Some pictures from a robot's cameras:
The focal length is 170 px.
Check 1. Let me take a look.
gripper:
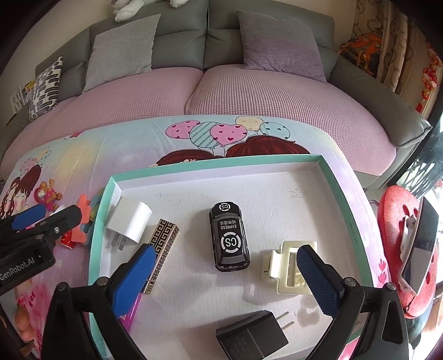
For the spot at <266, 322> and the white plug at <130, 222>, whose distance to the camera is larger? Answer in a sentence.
I'd go with the white plug at <130, 222>.

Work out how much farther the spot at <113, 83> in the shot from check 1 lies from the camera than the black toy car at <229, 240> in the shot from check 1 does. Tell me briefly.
Roughly 36.0cm farther from the camera.

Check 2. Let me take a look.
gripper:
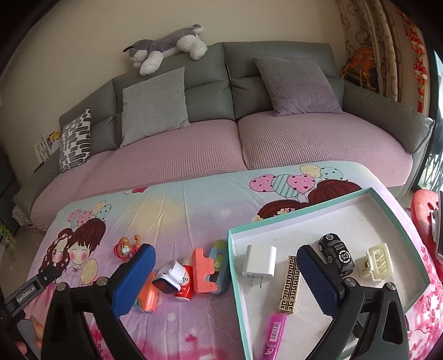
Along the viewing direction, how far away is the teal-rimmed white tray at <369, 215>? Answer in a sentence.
It's roughly 22.9cm from the lens.

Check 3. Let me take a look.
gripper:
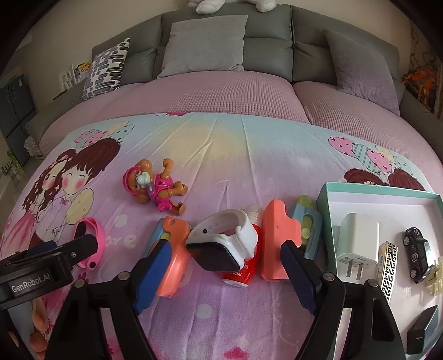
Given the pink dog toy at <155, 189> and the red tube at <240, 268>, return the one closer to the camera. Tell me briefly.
The red tube, I think.

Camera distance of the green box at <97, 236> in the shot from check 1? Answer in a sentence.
I'd say 14.9cm.

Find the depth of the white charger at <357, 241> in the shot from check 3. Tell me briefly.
Maybe 10.7cm.

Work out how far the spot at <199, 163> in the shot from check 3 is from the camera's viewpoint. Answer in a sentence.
The depth is 21.3cm.

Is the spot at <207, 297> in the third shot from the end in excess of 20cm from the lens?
No.

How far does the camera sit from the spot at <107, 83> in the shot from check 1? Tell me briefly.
Around 51.4cm.

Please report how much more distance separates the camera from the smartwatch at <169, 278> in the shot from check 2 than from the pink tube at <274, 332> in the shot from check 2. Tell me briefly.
Looks like 4.7cm.

